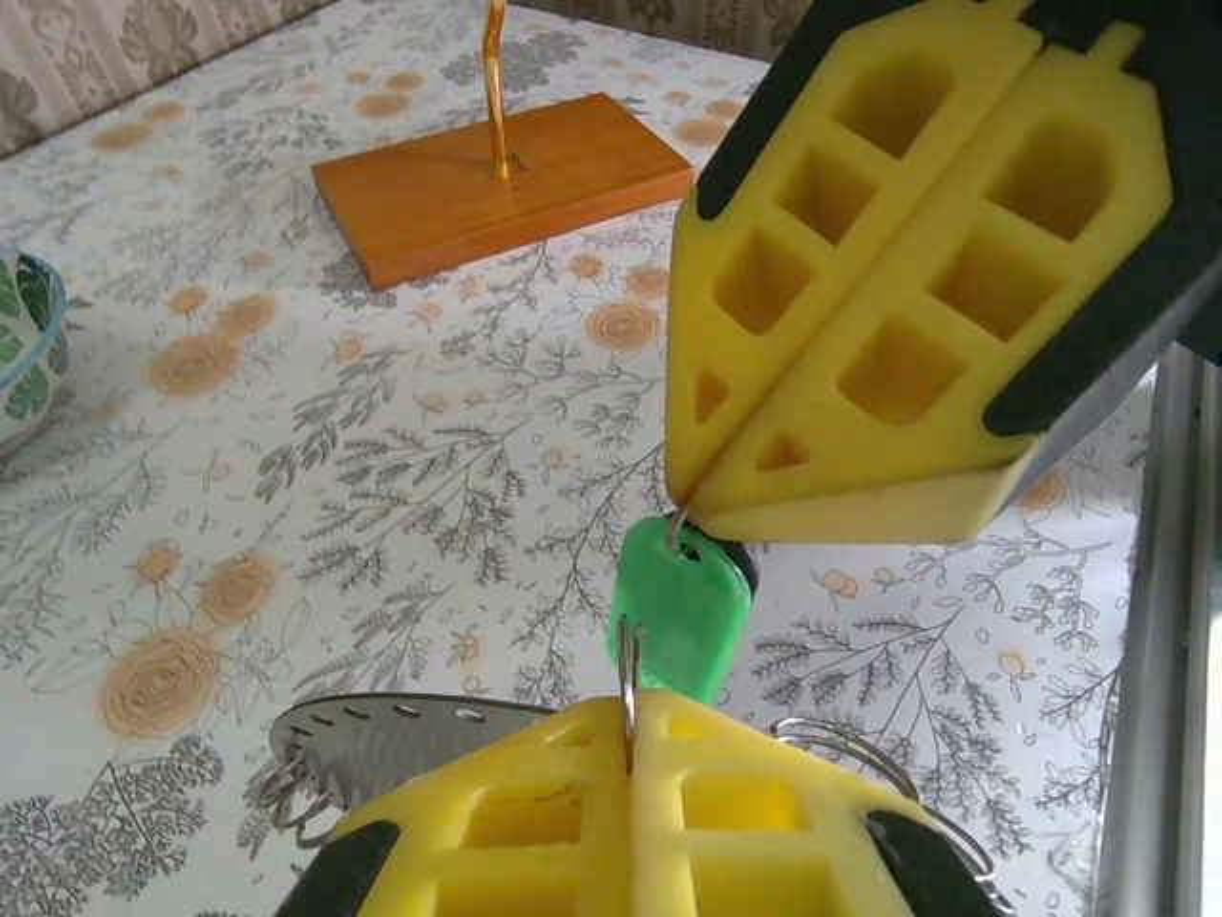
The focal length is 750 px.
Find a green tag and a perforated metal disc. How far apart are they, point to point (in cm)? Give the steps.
Green tag: pixel (690, 591), depth: about 10.3 cm
Perforated metal disc: pixel (358, 744), depth: about 12.3 cm
Offset across the image: about 6.1 cm
Depth offset = 12.3 - 10.3 = 2.0 cm
Straight-line distance = sqrt(offset across the image^2 + depth offset^2) = sqrt(6.1^2 + 2.0^2) = 6.4 cm
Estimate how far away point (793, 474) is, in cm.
8.4
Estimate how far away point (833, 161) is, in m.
0.084
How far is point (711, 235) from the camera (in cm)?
9.0
